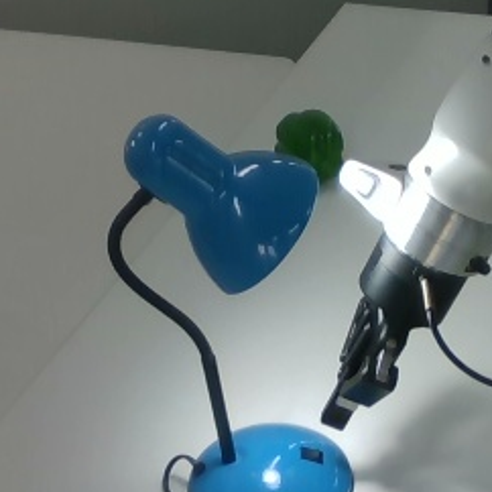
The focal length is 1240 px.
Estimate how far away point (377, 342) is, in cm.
93.9
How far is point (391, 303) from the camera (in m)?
0.93
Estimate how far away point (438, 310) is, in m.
0.93
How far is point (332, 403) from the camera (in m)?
1.01
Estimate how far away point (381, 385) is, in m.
0.93
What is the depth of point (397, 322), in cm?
93.1
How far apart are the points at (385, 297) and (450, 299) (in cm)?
5.0
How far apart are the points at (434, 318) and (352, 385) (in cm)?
8.1
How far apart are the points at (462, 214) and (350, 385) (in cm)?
16.5
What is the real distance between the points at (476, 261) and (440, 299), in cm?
4.2
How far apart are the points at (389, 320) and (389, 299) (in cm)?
1.6
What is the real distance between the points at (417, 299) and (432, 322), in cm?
2.7
